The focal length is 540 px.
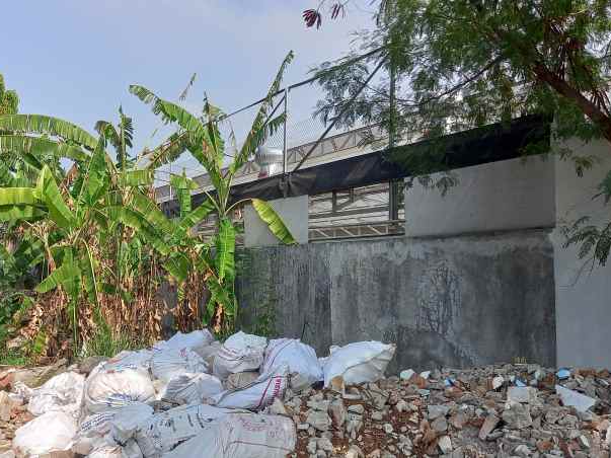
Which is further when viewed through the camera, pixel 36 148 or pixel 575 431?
pixel 36 148

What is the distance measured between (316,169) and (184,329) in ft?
9.39

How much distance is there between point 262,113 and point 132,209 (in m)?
2.20

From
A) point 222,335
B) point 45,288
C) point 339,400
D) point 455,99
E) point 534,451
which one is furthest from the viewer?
point 222,335

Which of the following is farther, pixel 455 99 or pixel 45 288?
pixel 45 288

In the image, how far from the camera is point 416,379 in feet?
12.5

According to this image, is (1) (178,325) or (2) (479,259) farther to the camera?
(1) (178,325)

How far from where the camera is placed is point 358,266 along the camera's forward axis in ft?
19.5

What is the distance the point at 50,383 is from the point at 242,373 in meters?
1.82

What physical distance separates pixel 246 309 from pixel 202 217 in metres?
1.43

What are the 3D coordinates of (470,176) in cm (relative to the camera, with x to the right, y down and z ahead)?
(151, -48, 503)

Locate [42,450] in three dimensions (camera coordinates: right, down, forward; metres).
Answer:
(-1.95, 1.64, 3.87)

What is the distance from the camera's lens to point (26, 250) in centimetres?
715

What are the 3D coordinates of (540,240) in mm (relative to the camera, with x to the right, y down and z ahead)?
(1859, 92, 4405)

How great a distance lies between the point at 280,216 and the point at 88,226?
245 centimetres

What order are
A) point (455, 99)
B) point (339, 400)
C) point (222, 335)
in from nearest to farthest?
point (339, 400) → point (455, 99) → point (222, 335)

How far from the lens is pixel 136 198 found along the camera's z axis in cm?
645

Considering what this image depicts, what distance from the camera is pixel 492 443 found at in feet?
9.98

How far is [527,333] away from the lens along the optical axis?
14.6 ft

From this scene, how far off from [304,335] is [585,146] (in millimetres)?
3762

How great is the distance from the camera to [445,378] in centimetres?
385

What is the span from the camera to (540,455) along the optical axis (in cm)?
287

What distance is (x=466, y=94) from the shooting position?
439 centimetres
